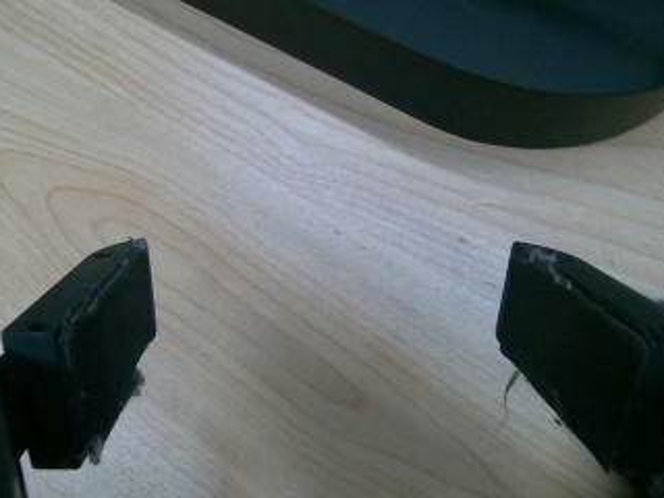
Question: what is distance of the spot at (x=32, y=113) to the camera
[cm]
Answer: The spot at (x=32, y=113) sits about 15.8 cm away.

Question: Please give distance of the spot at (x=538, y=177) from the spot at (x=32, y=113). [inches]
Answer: The distance is about 7.2 in.

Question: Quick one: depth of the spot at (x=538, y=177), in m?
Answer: Estimated at 0.159 m.

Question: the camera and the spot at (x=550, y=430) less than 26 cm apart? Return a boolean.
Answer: True

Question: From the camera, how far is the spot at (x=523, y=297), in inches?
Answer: Maybe 3.6 in.

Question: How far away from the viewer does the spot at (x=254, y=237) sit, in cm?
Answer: Roughly 14.7 cm.

